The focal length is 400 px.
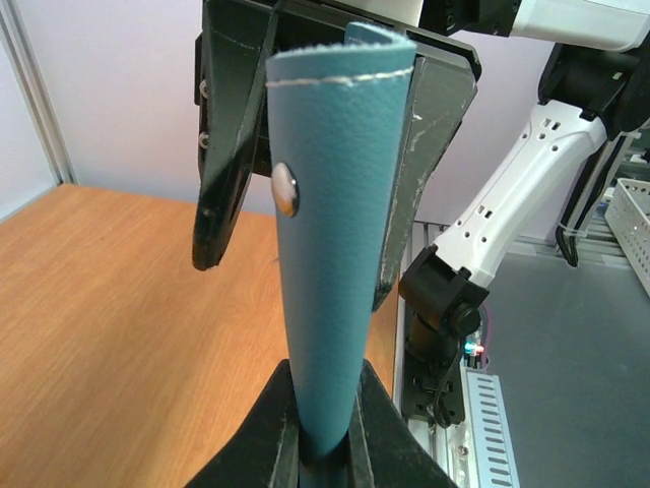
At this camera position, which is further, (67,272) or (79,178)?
(79,178)

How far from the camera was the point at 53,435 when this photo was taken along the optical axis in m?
0.408

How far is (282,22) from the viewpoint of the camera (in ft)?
0.405

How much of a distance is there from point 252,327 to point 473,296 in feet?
0.946

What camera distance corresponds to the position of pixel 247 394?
459 mm

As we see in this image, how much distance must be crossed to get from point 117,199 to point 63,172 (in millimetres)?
165

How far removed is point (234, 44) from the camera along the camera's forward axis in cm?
11.2

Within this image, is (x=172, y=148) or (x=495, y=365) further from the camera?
(x=172, y=148)

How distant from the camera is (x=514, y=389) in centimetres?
47.9

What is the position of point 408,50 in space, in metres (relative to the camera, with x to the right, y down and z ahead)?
(0.010, -0.022, 0.046)

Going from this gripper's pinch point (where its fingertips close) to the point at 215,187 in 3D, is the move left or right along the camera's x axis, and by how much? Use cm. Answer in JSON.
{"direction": "left", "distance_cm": 2.7}

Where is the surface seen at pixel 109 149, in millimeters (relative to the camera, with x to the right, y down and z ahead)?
(-430, -184, 797)

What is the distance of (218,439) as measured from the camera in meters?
0.415

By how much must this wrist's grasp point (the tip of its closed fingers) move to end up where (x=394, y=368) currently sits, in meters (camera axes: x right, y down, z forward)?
(0.091, 0.127, 0.407)

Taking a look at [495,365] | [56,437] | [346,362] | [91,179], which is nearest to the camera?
[346,362]

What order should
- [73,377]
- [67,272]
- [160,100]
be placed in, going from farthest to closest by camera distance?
1. [160,100]
2. [67,272]
3. [73,377]

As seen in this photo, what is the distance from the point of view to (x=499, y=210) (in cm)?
39.8

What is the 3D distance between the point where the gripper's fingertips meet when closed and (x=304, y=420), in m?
0.021

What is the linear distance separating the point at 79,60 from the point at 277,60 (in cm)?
84.0

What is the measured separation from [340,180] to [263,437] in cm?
4.1

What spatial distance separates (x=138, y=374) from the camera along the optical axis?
0.472 metres

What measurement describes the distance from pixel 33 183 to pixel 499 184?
33.49 inches

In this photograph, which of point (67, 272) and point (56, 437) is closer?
point (56, 437)

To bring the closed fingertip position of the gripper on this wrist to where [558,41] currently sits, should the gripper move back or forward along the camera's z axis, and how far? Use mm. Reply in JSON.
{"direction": "forward", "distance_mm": 210}

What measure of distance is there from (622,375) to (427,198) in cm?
39.4

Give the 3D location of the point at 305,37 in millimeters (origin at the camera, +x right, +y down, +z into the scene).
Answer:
(-5, -65, 126)

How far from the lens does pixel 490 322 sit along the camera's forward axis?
0.566 meters
